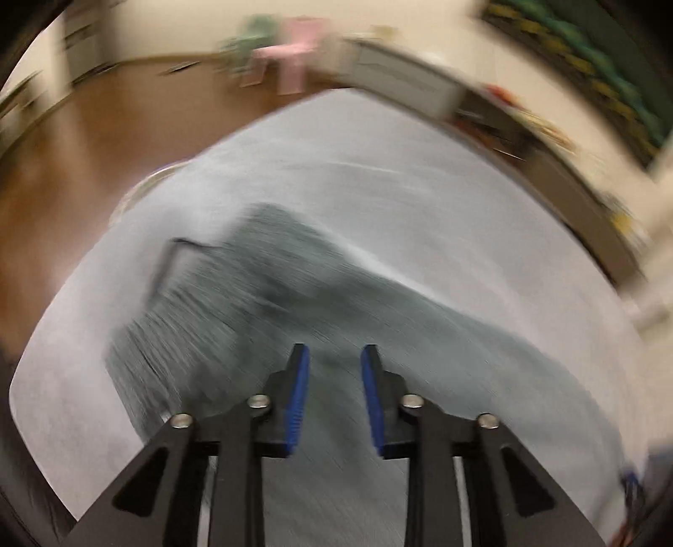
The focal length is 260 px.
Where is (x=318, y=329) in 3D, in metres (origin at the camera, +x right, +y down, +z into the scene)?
(-0.010, 0.029, 0.181)

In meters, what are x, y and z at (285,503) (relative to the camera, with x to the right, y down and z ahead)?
(-0.031, 0.140, 0.123)

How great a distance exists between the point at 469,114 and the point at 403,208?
1.361 meters

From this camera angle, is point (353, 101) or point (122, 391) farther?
point (353, 101)

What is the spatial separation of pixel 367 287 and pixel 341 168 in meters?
0.147

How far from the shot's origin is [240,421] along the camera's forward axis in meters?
0.065

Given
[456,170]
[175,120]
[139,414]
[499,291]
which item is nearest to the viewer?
[139,414]

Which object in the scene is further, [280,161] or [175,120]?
[175,120]

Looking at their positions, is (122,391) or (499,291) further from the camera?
(499,291)

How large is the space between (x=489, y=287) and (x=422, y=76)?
1.282 m

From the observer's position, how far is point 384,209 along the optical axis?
0.249 m

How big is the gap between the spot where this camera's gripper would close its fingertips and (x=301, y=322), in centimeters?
5.6

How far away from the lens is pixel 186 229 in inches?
7.84

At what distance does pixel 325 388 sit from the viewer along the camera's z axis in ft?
0.535

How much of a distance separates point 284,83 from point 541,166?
1521 mm

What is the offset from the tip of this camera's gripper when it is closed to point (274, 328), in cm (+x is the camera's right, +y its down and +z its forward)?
(-4.0, -0.6, 4.6)

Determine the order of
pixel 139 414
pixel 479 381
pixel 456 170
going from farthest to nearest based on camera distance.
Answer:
pixel 456 170 → pixel 479 381 → pixel 139 414

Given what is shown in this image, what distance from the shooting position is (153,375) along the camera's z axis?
144 millimetres

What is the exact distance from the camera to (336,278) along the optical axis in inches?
7.73

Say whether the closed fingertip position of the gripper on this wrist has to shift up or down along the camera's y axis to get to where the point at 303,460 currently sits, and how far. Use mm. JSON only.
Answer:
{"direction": "down", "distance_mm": 76}

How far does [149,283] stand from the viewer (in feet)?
0.566

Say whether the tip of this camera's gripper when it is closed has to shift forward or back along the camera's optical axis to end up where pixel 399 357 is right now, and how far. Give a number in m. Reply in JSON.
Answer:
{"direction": "forward", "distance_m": 0.050}

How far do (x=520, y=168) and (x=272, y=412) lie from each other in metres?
1.497

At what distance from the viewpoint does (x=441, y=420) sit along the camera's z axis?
0.066 m

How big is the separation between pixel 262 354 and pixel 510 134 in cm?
158.6

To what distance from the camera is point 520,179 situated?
101.5 centimetres

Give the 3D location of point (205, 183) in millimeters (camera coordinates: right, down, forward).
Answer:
(-129, -106, 226)
